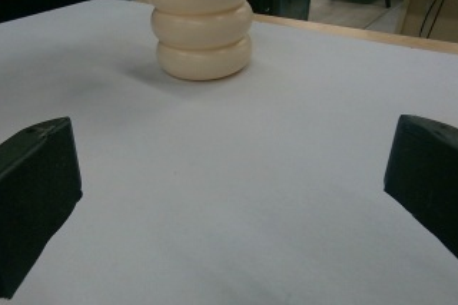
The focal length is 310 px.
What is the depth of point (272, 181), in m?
0.19
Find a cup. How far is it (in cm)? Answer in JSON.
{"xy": [202, 12], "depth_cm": 27.2}
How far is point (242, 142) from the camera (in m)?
0.23
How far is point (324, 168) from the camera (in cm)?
20.0
